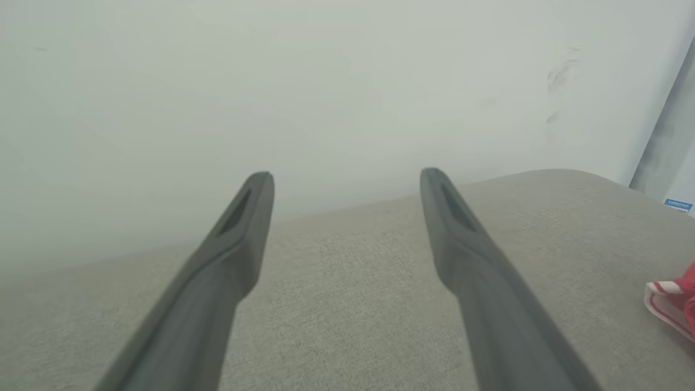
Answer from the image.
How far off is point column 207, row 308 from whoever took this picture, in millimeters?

71

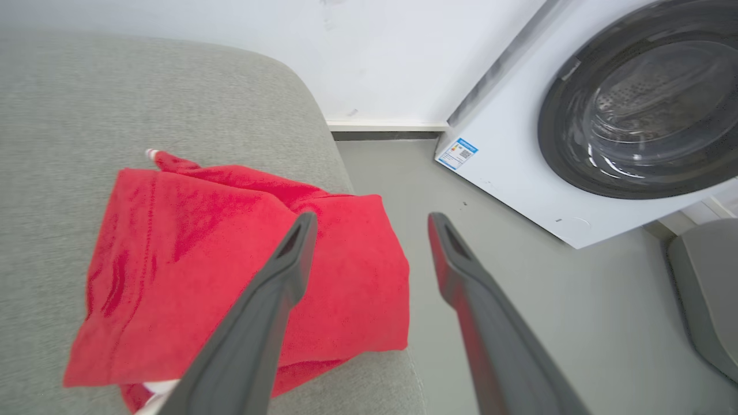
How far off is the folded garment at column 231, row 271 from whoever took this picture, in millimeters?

177

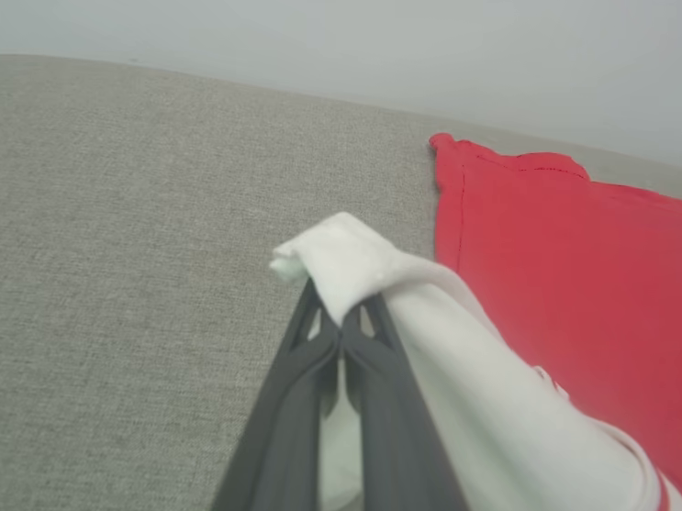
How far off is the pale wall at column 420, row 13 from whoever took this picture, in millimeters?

512

